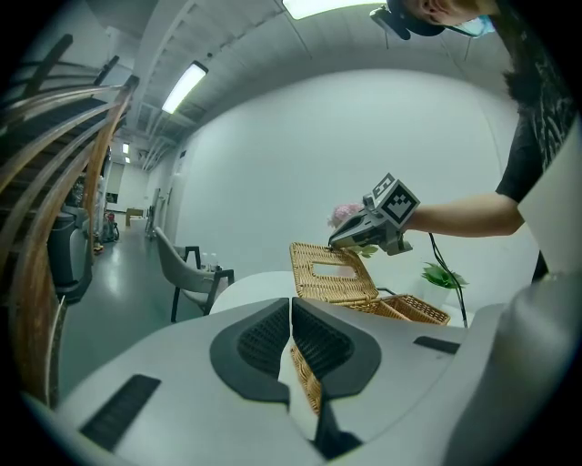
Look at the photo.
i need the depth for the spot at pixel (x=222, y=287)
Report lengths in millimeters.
I'd estimate 697 millimeters.
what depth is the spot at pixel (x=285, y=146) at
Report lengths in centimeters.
88.8 centimeters, roughly.
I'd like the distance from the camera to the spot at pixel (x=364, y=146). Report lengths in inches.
Depth: 25.0 inches.
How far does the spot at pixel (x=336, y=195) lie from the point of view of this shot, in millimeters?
The depth is 706 millimeters.
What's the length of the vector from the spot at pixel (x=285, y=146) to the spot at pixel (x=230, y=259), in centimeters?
About 97.4 centimeters.
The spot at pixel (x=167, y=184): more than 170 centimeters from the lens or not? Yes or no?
yes
